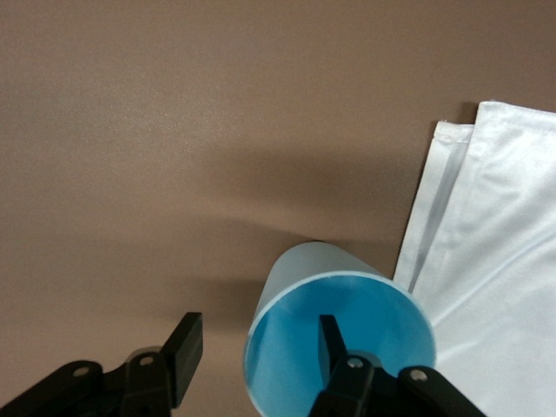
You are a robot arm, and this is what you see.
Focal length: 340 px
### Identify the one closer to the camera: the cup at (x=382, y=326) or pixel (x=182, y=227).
the cup at (x=382, y=326)

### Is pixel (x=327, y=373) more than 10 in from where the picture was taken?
no

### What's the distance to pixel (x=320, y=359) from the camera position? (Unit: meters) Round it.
about 0.15 m

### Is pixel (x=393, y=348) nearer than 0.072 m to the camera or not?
no

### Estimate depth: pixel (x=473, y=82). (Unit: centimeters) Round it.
about 20 cm

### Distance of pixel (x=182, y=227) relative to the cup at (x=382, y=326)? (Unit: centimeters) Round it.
about 13 cm

